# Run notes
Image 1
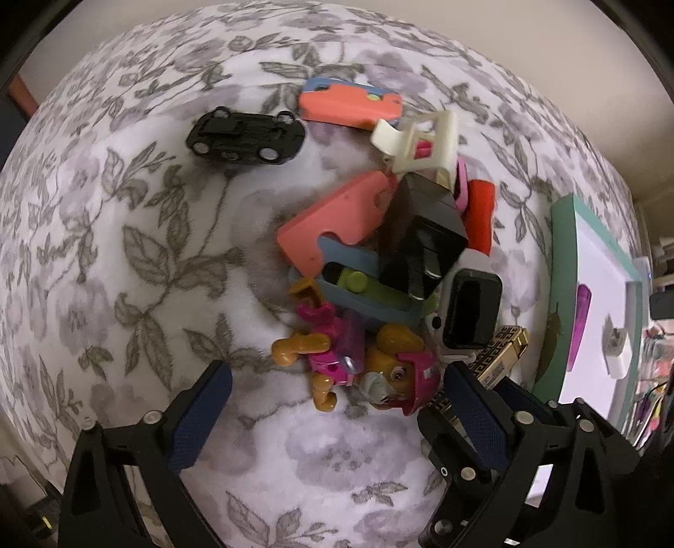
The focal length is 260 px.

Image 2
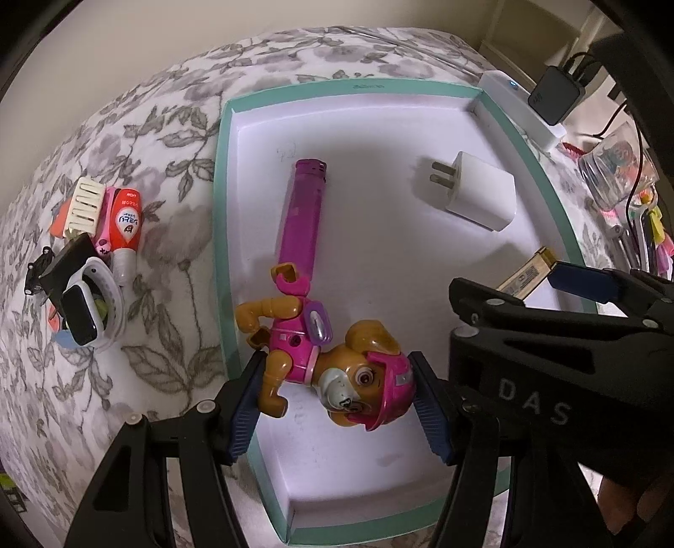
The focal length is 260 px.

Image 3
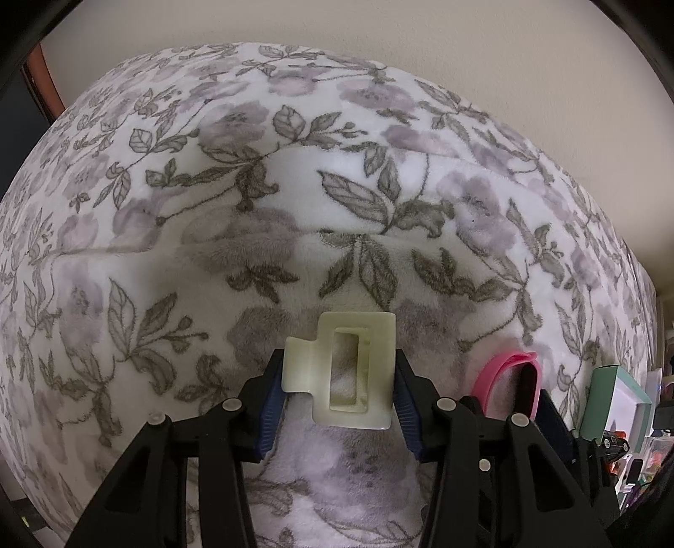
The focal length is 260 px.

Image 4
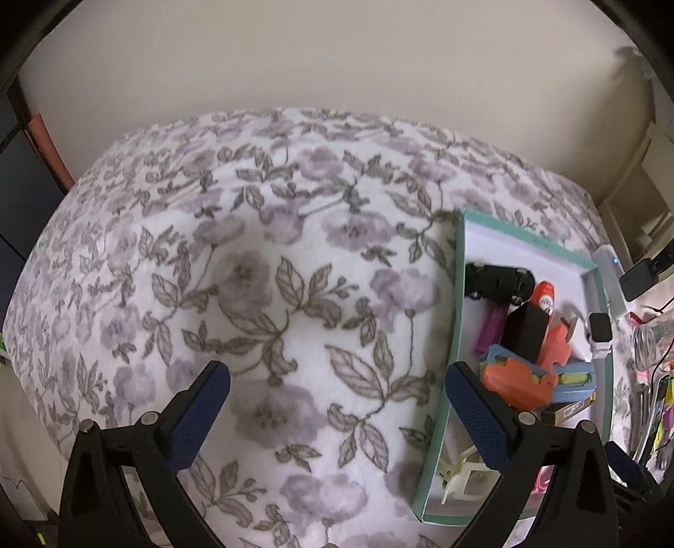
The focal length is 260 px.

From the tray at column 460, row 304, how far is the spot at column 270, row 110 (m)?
0.489 m

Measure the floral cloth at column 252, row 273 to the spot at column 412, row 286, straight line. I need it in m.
0.155 m

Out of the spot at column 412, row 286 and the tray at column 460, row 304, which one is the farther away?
the spot at column 412, row 286

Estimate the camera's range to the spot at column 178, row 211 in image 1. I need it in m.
0.137 m

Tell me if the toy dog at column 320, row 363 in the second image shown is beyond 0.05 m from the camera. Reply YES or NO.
YES

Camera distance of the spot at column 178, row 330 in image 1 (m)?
0.128 m

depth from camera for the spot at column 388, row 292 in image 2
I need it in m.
0.143 m

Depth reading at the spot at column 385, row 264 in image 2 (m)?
0.146 m

